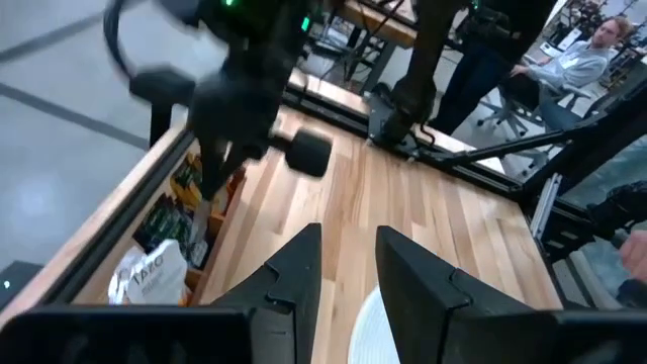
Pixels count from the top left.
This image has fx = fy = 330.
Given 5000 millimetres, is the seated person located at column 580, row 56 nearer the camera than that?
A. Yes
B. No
A
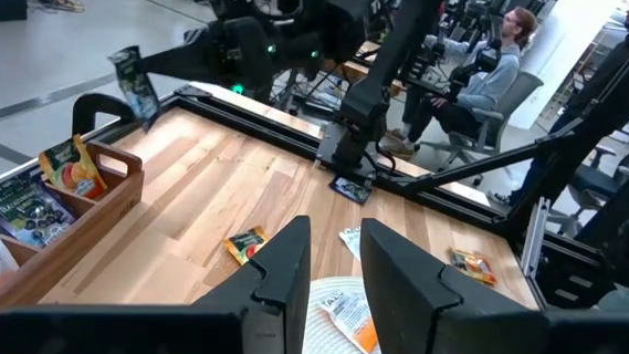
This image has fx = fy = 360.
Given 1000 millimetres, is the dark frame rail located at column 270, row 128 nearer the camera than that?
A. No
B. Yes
B
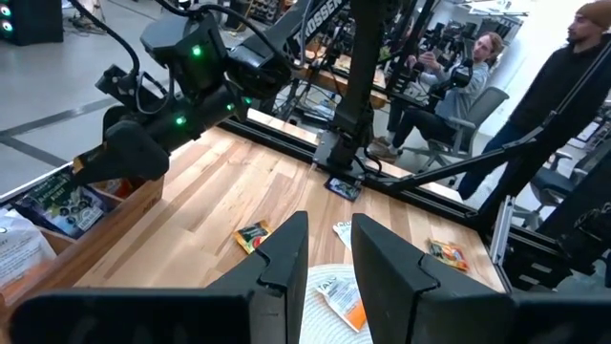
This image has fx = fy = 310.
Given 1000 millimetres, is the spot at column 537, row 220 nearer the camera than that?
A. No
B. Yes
A
